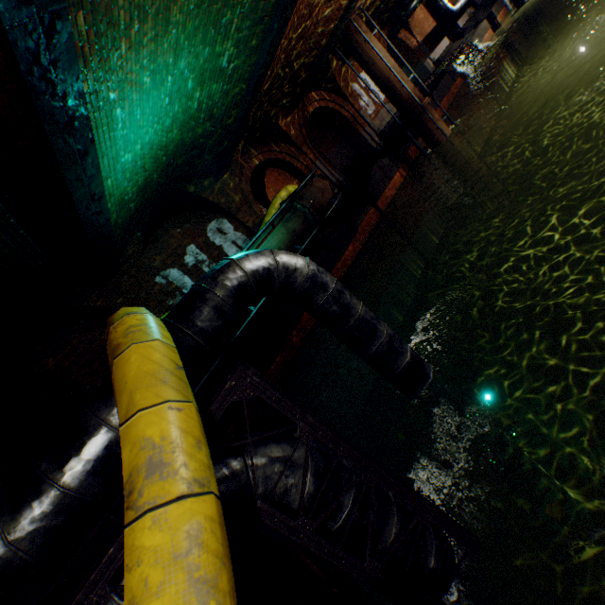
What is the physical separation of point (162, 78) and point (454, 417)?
711 centimetres

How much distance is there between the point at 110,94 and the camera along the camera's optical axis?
3998mm

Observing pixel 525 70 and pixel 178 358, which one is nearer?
pixel 178 358

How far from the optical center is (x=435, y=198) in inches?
585

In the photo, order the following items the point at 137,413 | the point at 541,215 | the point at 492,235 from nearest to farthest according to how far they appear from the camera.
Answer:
1. the point at 137,413
2. the point at 541,215
3. the point at 492,235

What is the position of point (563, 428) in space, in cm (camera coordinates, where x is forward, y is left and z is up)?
(639, -552, -267)

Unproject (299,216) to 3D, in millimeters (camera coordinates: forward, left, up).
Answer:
(8227, 90, 2327)

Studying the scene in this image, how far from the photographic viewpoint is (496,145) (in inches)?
679

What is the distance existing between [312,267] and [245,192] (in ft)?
31.7

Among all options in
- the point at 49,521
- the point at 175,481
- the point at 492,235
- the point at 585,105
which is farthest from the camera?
the point at 585,105

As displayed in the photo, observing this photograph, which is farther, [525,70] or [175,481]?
[525,70]

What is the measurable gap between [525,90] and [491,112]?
9.92 ft

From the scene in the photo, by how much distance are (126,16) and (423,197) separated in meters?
13.2

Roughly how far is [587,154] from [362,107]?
1066 centimetres

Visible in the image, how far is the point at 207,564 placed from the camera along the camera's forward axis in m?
1.23

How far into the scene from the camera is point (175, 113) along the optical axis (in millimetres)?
6141

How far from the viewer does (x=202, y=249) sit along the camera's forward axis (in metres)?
11.1

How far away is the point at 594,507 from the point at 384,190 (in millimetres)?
11385

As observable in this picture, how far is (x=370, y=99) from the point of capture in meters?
17.4

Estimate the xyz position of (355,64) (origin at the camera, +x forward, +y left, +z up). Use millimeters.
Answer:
(17484, -3087, 13742)

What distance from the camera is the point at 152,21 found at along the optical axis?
3.97 m

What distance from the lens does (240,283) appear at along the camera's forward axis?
3.37 meters
